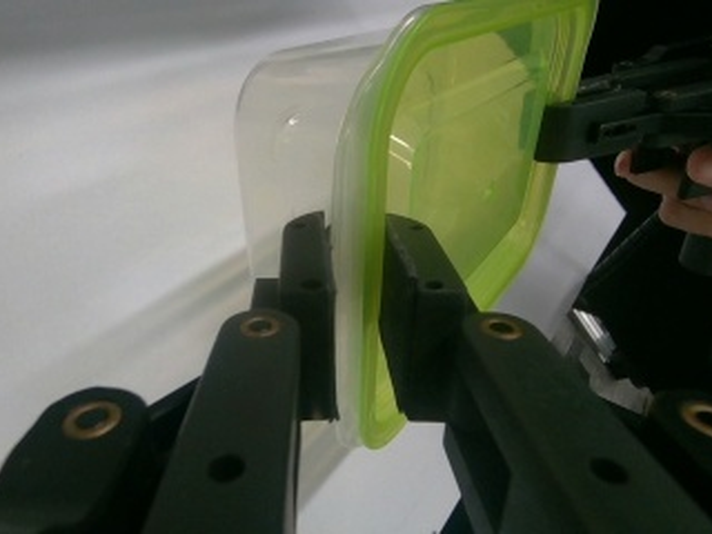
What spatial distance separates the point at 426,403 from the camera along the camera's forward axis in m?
0.091

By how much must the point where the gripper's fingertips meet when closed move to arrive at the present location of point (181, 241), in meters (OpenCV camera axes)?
(-0.068, -0.006, 0.085)

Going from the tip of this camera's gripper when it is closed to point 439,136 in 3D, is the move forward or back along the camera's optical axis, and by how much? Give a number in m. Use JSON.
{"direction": "forward", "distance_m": 0.077}

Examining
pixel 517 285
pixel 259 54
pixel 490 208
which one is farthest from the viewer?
pixel 517 285

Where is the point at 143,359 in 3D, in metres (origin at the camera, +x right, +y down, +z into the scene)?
(-0.076, 0.033, 0.167)

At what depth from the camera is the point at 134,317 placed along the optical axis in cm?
17.0

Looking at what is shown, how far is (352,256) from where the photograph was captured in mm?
102

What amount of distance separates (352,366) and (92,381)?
0.099m

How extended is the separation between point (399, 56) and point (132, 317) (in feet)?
0.430

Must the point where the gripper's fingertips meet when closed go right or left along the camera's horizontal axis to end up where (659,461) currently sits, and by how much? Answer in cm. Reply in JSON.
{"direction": "right", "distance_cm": 4.1}

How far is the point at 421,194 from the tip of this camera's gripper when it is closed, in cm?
8.8

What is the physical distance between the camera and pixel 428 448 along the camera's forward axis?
0.233 meters

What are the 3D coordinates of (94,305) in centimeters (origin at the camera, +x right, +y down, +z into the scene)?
(-9.2, 1.4, 16.3)

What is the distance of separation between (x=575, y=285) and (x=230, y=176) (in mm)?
279

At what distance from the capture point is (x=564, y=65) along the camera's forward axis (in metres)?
0.191

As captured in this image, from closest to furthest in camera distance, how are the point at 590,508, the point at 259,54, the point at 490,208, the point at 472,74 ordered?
the point at 590,508
the point at 472,74
the point at 490,208
the point at 259,54

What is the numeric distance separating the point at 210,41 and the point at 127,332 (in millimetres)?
159

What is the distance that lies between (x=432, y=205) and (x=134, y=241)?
0.117 metres

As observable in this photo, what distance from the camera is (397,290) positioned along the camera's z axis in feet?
0.308

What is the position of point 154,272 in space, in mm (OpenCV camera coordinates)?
(-78, 2, 180)

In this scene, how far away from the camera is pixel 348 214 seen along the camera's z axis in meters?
0.100

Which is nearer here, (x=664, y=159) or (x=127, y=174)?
(x=127, y=174)

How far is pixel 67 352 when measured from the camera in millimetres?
152

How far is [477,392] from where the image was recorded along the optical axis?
0.071 meters

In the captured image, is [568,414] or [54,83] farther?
[54,83]

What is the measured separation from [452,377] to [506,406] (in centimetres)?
2.3

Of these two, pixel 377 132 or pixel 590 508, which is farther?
pixel 377 132
